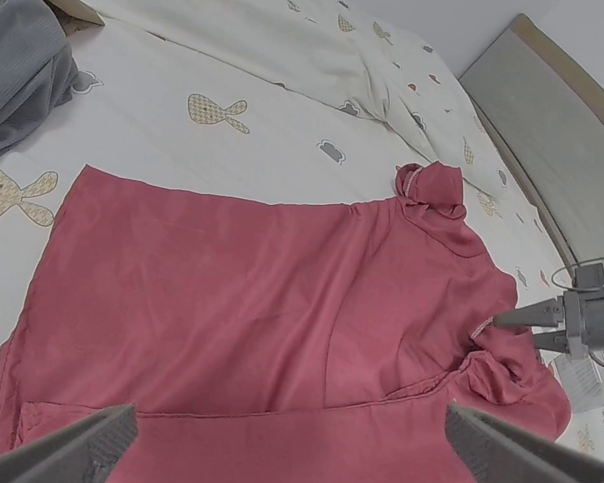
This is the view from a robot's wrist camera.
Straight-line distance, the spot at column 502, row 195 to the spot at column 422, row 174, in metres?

0.398 m

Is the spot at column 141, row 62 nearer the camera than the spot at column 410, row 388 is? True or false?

false

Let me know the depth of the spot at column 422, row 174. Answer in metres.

0.451 m

